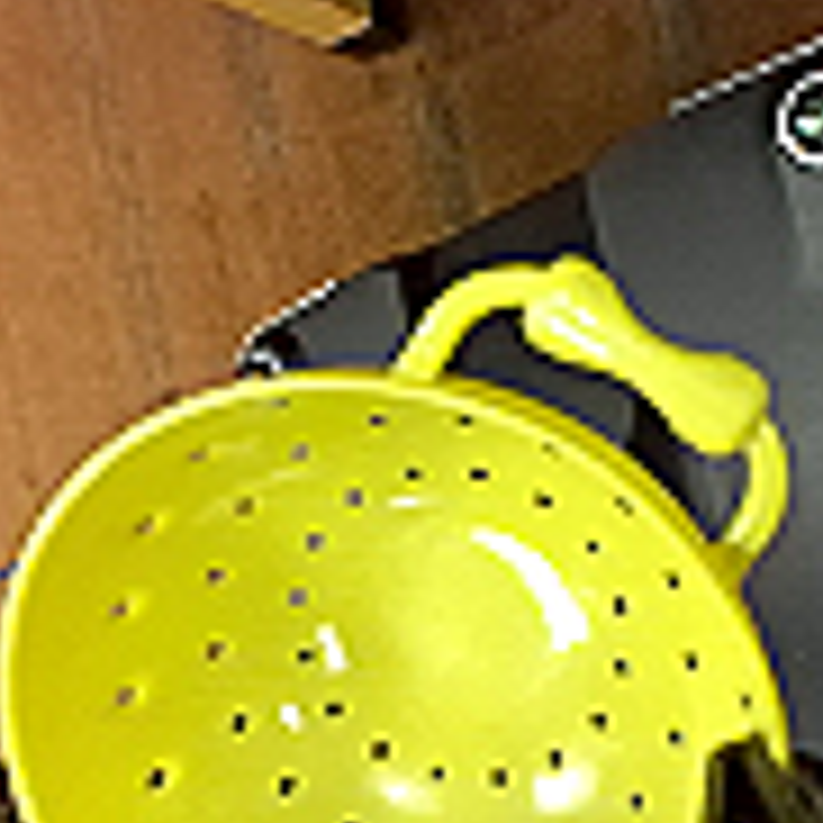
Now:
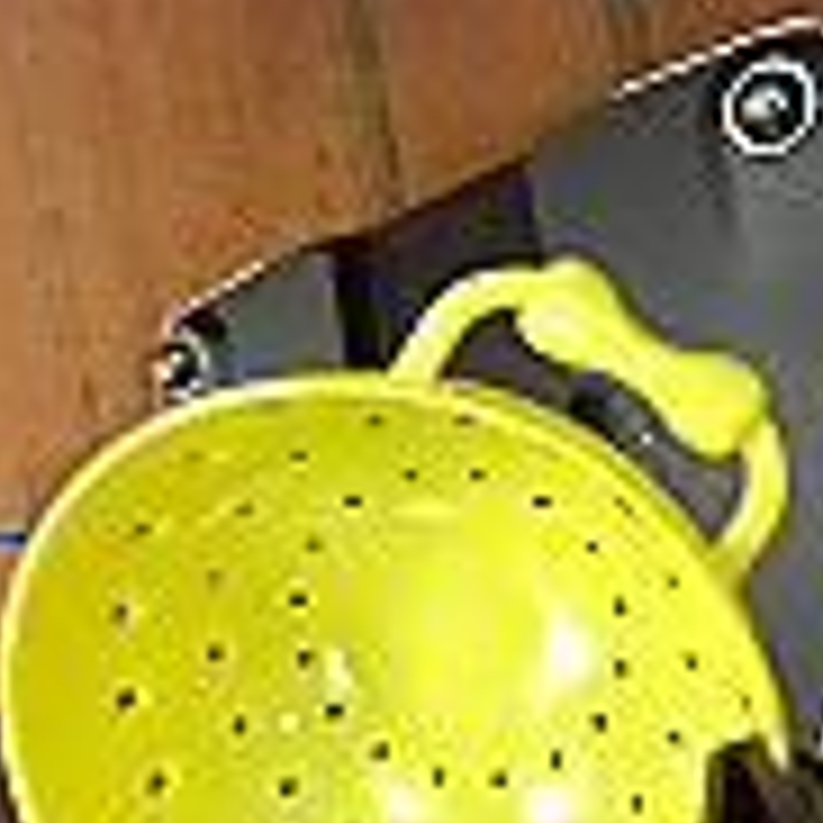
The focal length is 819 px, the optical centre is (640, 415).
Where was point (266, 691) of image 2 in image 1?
moved
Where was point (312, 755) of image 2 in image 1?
moved
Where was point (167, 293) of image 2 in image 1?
hidden
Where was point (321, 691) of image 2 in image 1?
moved
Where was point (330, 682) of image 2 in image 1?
moved
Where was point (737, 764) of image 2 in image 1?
on the gripper
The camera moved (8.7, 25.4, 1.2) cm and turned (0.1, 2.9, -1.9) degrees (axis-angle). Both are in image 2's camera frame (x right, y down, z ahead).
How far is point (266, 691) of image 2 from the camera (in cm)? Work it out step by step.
Same point in image 1: it moved, so can't triangulate
Estimated depth: about 14.6 cm
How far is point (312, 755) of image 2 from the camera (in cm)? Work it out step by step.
Same point in image 1: it moved, so can't triangulate
Estimated depth: about 14.5 cm
